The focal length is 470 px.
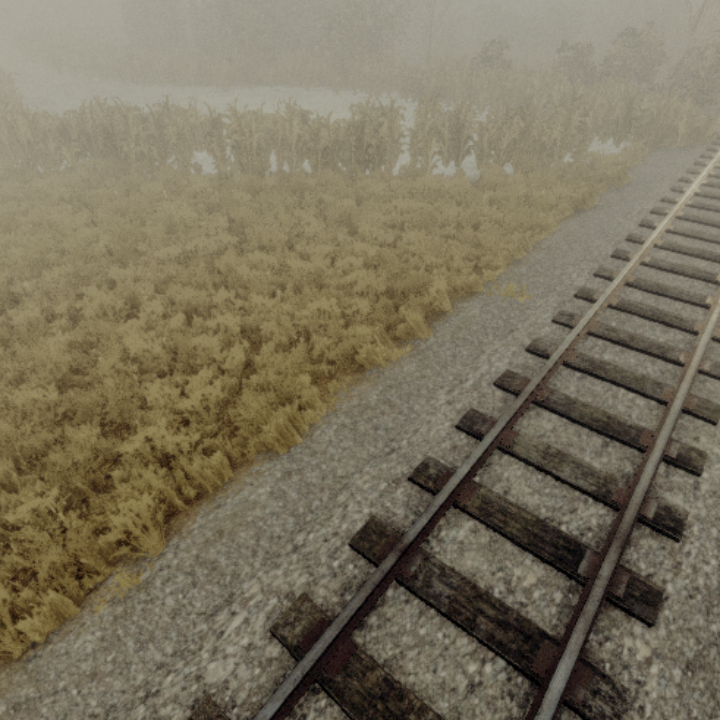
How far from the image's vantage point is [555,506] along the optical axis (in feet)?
16.0

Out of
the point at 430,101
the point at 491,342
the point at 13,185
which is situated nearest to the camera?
the point at 491,342

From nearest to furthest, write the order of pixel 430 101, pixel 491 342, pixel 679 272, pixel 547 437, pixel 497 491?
pixel 497 491
pixel 547 437
pixel 491 342
pixel 679 272
pixel 430 101

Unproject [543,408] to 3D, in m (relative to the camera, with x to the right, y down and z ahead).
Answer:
(2.37, 0.64, 6.08)

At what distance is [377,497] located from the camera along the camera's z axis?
4954mm

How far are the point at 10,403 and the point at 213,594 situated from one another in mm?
4192

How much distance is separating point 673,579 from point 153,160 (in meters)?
16.8

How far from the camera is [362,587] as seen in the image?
393 centimetres

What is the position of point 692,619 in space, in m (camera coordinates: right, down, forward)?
(2.89, 2.26, 4.01)

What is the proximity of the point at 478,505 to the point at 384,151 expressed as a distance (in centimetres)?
1410

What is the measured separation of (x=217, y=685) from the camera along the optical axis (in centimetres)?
352

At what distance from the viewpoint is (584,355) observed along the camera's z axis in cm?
692

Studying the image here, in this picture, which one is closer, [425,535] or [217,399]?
[425,535]

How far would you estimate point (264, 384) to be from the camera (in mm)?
6545

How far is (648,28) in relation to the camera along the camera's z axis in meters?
24.3

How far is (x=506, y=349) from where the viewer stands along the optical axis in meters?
7.15

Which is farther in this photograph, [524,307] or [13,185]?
[13,185]

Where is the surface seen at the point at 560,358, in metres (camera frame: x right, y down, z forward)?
(2.89, 0.00, 6.81)

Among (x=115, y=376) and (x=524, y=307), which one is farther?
(x=524, y=307)
